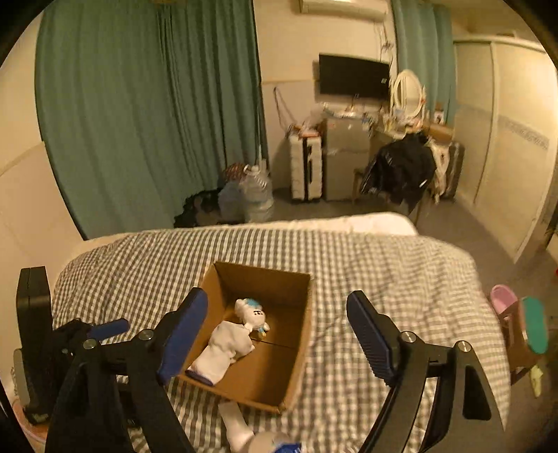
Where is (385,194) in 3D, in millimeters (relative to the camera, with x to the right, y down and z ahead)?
(661, -201, 1232)

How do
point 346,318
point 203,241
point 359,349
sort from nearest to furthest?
point 359,349 → point 346,318 → point 203,241

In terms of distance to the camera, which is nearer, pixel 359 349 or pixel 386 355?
pixel 386 355

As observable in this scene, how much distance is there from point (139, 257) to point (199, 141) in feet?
6.231

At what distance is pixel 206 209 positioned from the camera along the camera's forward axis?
6.826 feet

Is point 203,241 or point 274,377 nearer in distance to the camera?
point 274,377

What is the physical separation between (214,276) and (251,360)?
170mm

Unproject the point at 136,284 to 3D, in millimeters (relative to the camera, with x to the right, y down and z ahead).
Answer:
(-375, 149, 469)

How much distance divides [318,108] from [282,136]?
1.521 feet

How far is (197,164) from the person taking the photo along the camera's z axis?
2.206 metres

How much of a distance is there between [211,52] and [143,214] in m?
1.696

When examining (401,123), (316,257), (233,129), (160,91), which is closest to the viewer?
(316,257)

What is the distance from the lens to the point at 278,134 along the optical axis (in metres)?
2.051

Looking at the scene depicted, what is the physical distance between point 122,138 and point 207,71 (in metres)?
1.155

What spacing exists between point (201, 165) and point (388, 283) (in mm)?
2260

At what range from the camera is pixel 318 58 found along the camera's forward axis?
1592mm

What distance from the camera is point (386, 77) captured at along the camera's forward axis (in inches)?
62.72

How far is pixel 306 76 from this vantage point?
1.709 metres

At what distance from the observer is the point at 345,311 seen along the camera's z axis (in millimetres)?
394

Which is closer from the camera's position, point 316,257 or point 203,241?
point 316,257

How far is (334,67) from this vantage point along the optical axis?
1.589 m

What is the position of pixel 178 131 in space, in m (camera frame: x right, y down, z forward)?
(-1.043, -0.998, 1.929)

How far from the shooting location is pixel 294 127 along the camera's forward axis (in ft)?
6.070
